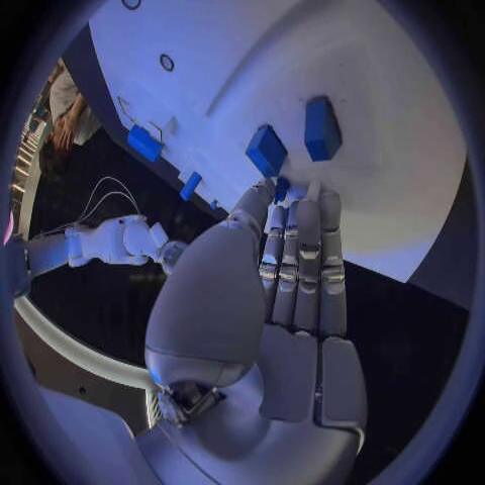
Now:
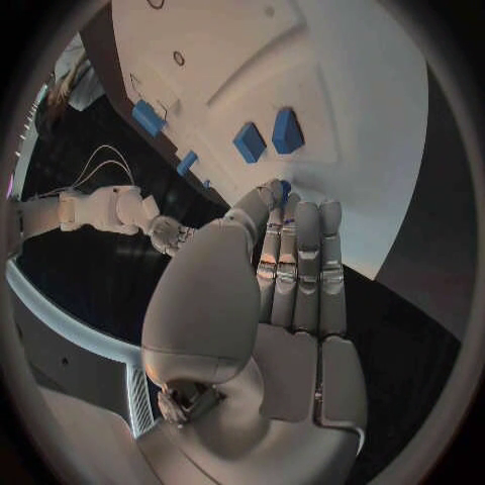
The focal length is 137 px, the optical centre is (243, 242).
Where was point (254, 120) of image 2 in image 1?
[270, 122]
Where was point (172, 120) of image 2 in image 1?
[170, 141]
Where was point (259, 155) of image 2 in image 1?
[280, 165]
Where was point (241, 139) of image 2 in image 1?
[257, 149]
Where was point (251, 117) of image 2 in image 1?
[265, 119]
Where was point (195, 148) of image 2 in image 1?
[199, 167]
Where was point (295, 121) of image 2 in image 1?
[332, 115]
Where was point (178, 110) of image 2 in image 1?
[175, 128]
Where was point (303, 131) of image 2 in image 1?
[341, 127]
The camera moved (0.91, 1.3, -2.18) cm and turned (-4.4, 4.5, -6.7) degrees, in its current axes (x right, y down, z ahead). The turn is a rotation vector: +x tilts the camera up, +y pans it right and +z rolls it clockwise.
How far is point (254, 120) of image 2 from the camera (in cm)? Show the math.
In image 1: (270, 122)
Lens distortion: too large to triangulate
Estimated depth ~ 8.2 cm
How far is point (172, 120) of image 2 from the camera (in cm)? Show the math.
In image 1: (170, 141)
Lens distortion: too large to triangulate
Estimated depth ~ 16.4 cm
